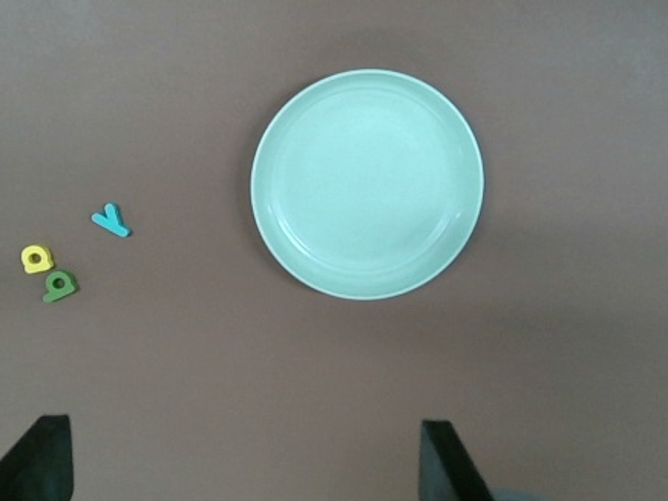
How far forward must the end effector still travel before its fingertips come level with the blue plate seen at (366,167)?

roughly 367 mm

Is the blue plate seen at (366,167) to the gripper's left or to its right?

right

